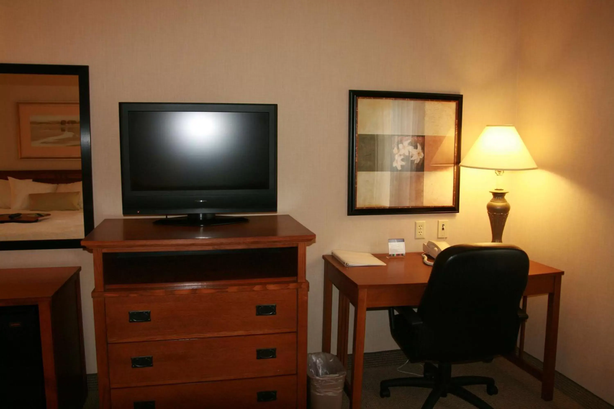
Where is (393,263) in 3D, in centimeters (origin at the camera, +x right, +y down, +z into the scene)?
(46, 31, 227)

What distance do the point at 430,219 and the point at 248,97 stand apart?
1289 mm

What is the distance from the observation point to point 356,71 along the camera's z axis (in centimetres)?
240

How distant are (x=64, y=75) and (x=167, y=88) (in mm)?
489

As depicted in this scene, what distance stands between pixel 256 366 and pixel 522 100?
2169 mm

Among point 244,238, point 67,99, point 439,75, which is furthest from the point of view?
point 439,75

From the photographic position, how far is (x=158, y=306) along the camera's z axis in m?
1.76

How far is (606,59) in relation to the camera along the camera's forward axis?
2061 millimetres

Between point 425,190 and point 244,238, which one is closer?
point 244,238

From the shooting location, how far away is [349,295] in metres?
2.03

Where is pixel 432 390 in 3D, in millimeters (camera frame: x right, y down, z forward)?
(618, 914, 2105)

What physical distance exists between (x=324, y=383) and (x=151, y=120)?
1490 millimetres

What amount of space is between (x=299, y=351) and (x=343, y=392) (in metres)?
0.58

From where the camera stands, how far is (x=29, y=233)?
2150 mm

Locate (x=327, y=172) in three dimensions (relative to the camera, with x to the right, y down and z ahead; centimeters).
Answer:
(12, -18, 242)

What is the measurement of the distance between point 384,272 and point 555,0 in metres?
1.78

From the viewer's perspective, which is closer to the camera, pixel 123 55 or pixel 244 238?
pixel 244 238

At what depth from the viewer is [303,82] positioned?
2348mm

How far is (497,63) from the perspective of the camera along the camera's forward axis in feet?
8.54

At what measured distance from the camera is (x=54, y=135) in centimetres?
212

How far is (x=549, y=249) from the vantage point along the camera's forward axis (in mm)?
2426

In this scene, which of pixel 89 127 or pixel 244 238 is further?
pixel 89 127

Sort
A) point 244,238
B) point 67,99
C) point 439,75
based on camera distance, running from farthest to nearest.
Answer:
1. point 439,75
2. point 67,99
3. point 244,238
